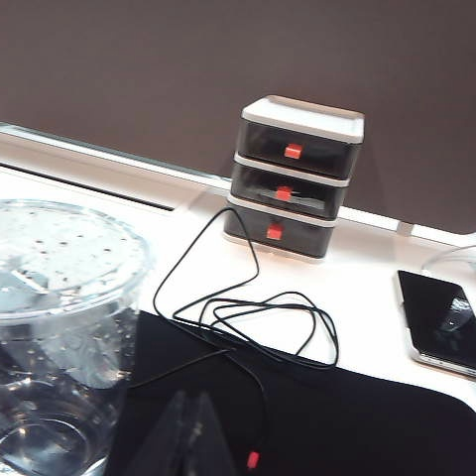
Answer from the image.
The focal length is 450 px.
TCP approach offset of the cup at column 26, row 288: 6.4 cm
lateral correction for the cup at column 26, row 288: Left
